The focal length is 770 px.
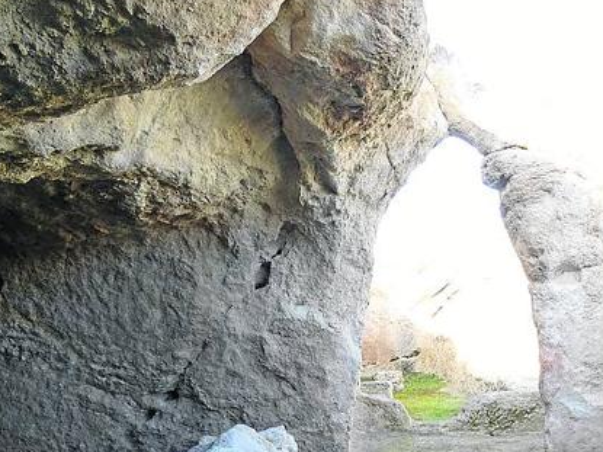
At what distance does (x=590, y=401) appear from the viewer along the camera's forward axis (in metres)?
4.51

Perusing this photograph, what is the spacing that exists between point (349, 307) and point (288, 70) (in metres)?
1.56

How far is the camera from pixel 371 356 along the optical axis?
12212 millimetres

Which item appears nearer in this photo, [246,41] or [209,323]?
[246,41]

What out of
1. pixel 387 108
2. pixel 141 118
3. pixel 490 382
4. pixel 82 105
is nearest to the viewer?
pixel 82 105

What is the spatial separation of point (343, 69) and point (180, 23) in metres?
1.31

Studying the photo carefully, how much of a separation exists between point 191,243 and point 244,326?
1.69 feet

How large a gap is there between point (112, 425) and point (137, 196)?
123 cm

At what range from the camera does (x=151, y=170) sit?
325 cm

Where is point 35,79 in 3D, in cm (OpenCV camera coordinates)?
(-66, -36, 197)

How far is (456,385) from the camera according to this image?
1106cm

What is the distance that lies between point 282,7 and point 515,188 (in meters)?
2.69

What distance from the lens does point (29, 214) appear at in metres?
3.50

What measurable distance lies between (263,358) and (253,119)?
1.26 m

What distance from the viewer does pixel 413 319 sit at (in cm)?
1286

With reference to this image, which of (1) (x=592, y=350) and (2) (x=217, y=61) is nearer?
(2) (x=217, y=61)

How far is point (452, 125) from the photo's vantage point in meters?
5.87

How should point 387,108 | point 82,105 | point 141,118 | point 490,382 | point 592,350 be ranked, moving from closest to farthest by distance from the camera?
point 82,105, point 141,118, point 387,108, point 592,350, point 490,382

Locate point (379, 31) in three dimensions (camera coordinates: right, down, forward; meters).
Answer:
(0.32, -0.80, 3.15)

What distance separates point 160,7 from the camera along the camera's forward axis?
198cm

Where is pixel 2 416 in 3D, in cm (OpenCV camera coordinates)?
(-142, 91, 374)

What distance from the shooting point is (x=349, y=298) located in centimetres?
436

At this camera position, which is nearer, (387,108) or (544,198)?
(387,108)
